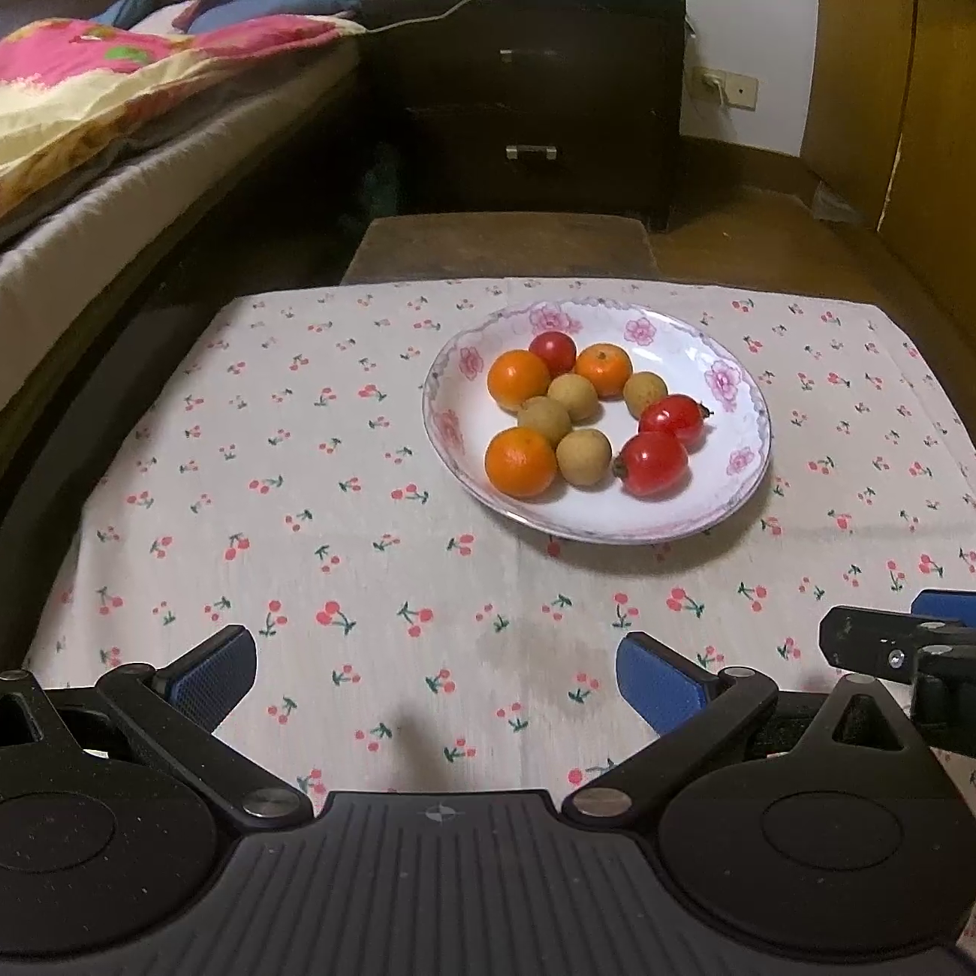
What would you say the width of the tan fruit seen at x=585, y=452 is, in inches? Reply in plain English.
The tan fruit seen at x=585, y=452 is approximately 1.1 in in width.
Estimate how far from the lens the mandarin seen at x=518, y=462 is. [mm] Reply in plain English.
The range from the camera to the mandarin seen at x=518, y=462 is 259 mm.
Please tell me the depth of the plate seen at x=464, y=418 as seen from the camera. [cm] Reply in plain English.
The plate seen at x=464, y=418 is at a depth of 30.3 cm.
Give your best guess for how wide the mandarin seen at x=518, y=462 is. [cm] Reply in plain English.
A grasp on the mandarin seen at x=518, y=462 requires a jaw opening of about 3.4 cm.
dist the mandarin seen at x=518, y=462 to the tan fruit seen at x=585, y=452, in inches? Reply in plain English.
Measured point to point, the mandarin seen at x=518, y=462 and the tan fruit seen at x=585, y=452 are 1.3 in apart.
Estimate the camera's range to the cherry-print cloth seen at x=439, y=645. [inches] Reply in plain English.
Measured from the camera, the cherry-print cloth seen at x=439, y=645 is 9.5 in away.
